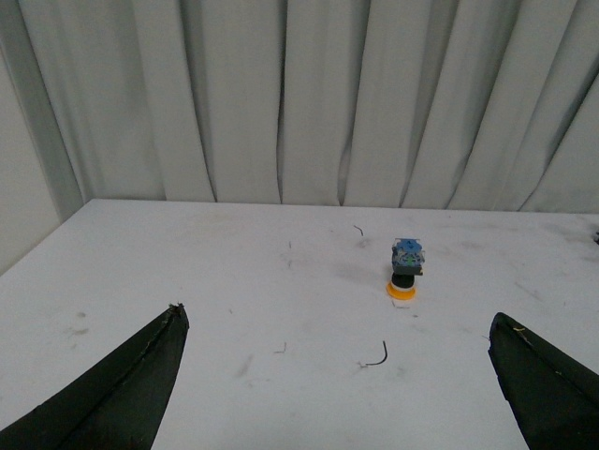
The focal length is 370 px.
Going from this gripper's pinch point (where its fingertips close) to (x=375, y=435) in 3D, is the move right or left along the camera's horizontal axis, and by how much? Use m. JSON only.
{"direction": "right", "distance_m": 0.060}

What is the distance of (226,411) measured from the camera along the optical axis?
1.157 feet

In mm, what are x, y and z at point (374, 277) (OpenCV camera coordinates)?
(107, 66, 535)

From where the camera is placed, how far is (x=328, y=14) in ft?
1.663

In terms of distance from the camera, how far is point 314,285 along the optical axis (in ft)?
1.693

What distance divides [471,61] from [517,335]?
57.2 cm

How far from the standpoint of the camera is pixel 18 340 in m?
0.418

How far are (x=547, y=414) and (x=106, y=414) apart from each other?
0.089 metres

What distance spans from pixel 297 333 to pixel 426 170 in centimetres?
38.3

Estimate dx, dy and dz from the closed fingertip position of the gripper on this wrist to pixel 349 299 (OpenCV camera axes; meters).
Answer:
(0.057, 0.069, 0.391)

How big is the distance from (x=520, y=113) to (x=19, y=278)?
77.7 cm

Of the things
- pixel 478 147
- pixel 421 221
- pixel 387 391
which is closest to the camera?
pixel 387 391

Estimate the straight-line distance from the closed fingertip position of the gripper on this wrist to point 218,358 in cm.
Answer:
33.9

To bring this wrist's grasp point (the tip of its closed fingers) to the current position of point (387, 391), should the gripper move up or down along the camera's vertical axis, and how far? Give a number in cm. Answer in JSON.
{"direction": "down", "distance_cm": 14.1}

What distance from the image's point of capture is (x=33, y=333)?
0.429 meters

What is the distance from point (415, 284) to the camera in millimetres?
523

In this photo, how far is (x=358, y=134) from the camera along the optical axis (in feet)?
1.996

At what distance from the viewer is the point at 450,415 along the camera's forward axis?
1.163ft

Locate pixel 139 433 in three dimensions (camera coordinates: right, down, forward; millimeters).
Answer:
(-34, 43, 79)

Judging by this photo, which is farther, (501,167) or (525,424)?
(501,167)

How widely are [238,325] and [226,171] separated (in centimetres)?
32.0

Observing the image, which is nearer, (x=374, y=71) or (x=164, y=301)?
(x=164, y=301)

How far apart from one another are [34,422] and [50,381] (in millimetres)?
396

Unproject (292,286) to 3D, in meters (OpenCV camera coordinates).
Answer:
(-0.010, 0.076, 0.513)

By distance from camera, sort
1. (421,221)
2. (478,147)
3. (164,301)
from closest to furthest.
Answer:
(164,301), (478,147), (421,221)

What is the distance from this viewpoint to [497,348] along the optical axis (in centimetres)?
9.7

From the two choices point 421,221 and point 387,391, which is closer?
point 387,391
